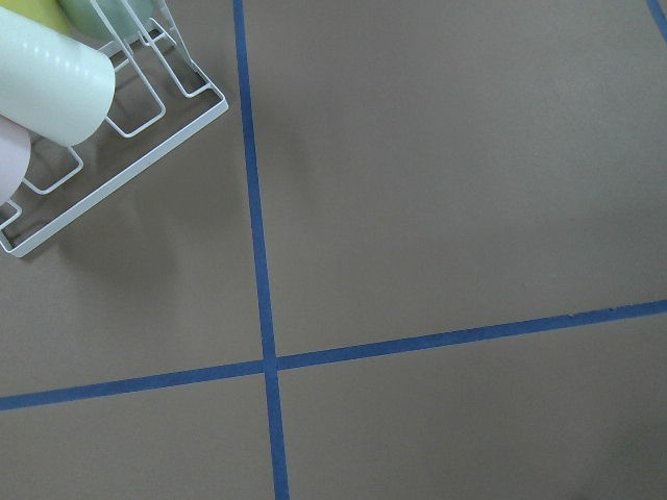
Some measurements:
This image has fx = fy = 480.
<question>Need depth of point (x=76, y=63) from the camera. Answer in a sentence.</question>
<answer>That's 328 mm.</answer>
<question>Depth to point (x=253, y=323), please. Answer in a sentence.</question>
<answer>It's 386 mm away.</answer>
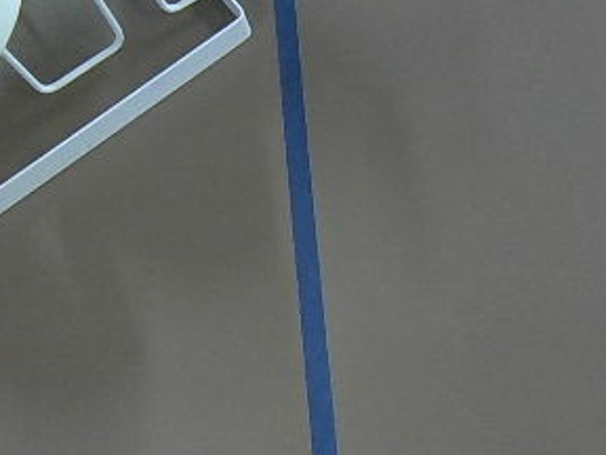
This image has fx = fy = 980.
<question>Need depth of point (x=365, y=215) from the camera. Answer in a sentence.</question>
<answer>That's 420 mm.</answer>
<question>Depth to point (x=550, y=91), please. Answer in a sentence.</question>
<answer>It's 428 mm away.</answer>
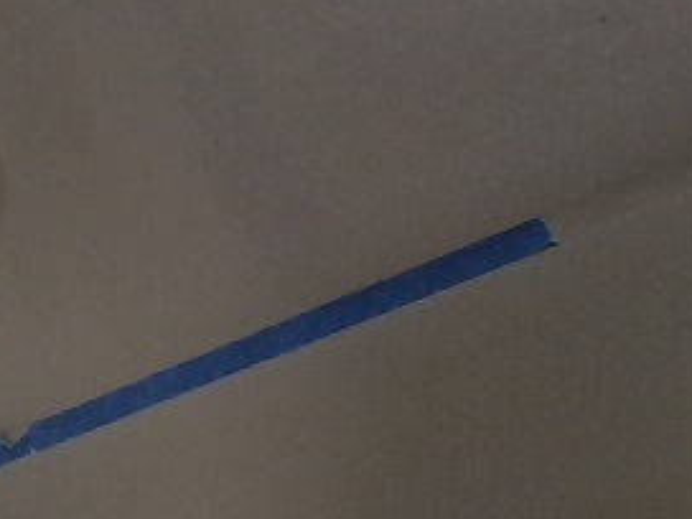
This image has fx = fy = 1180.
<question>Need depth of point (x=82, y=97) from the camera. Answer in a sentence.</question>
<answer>That's 397 mm.</answer>
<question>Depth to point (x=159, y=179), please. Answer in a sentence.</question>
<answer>It's 389 mm away.</answer>
